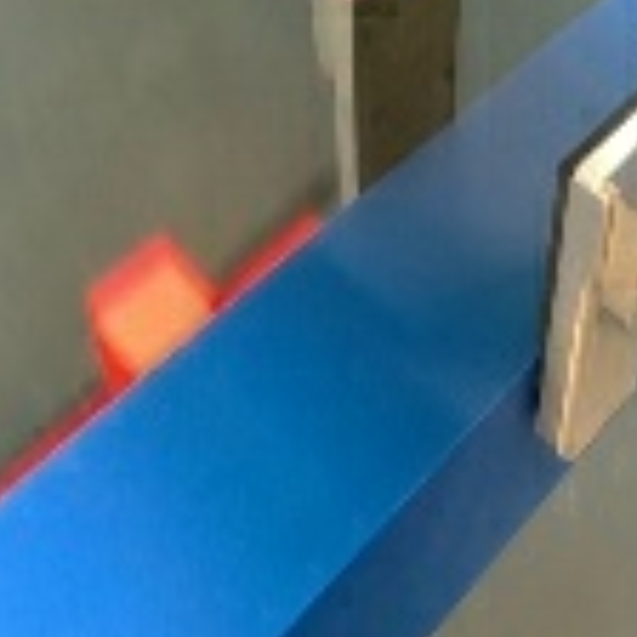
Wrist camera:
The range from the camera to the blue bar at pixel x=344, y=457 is 13 centimetres.
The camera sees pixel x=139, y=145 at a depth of 41 centimetres.
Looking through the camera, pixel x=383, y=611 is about 14 centimetres away.
